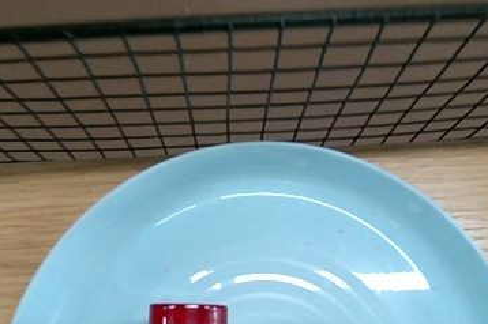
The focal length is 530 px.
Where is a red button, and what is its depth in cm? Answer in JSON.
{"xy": [165, 315], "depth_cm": 15.0}
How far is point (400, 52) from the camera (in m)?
0.396
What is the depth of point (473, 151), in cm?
21.9
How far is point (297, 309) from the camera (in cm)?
19.7
